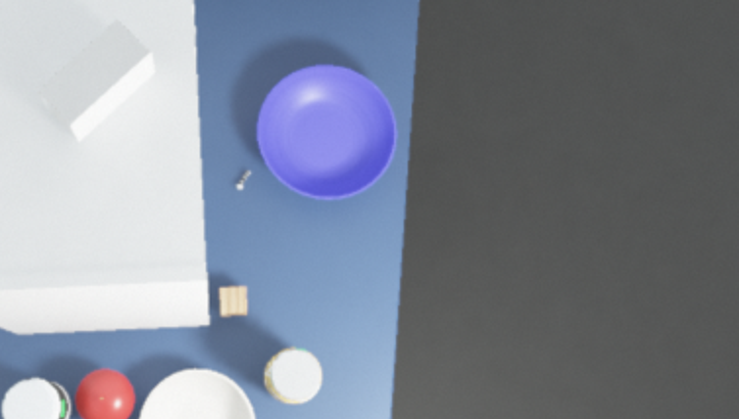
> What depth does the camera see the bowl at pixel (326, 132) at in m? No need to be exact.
1.4 meters.
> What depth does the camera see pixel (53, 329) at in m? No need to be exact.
1.3 meters.
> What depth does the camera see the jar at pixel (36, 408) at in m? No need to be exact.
1.2 meters.
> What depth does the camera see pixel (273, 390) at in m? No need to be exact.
1.3 meters.
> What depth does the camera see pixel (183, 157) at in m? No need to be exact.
0.9 meters.
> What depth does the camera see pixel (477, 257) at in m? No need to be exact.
2.2 meters.
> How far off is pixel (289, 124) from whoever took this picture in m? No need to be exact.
1.4 meters.
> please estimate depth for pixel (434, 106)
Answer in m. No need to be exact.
2.3 meters.
